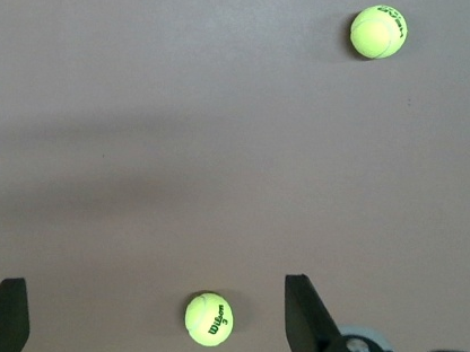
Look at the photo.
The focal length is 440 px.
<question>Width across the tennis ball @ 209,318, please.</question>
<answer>Approximately 6.7 cm</answer>
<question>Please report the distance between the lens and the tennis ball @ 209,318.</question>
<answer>Approximately 59.3 cm</answer>
